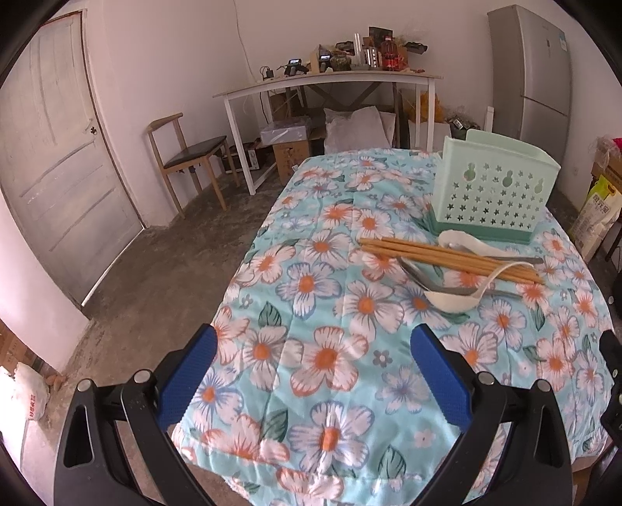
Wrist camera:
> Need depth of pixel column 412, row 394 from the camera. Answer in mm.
155
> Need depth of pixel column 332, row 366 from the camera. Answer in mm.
186
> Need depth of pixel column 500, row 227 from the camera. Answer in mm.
254
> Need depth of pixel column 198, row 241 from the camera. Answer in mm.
1217
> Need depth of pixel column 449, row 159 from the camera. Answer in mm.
215
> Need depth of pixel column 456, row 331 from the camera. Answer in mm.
187
